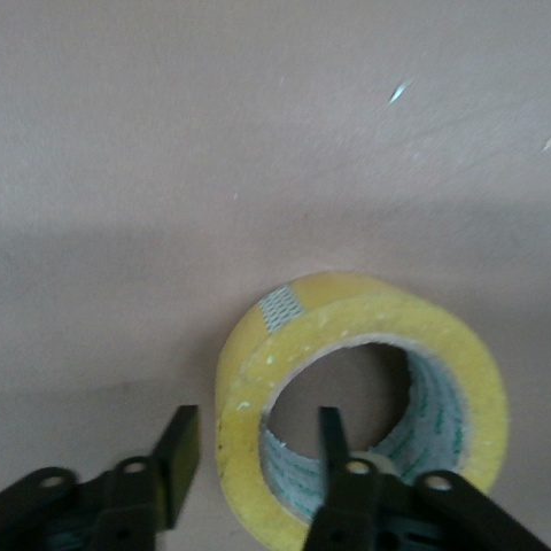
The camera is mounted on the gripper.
the tape at x=454, y=425 position wrt fingertips: 3 inches to the right, then 0 inches up, then 0 inches forward
